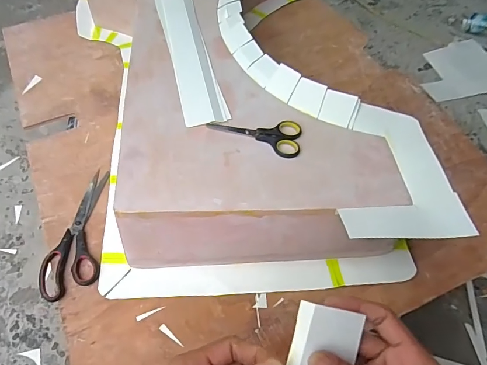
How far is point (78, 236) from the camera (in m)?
0.57
